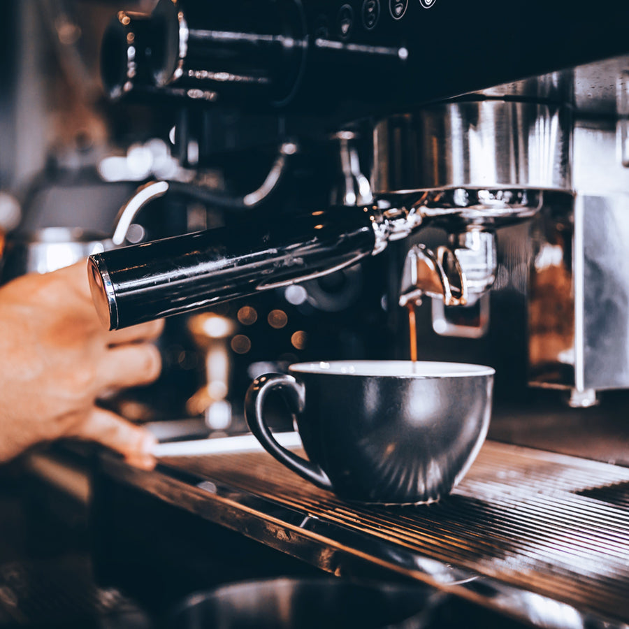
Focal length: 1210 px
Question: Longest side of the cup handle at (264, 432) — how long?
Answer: 2.2 in, roughly.

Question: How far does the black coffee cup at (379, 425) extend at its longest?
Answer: My estimate is 4.2 in.

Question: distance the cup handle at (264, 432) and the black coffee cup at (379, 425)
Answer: Around 2.1 in.

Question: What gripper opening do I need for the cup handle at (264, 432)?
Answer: About 1.0 in, judging by the image.

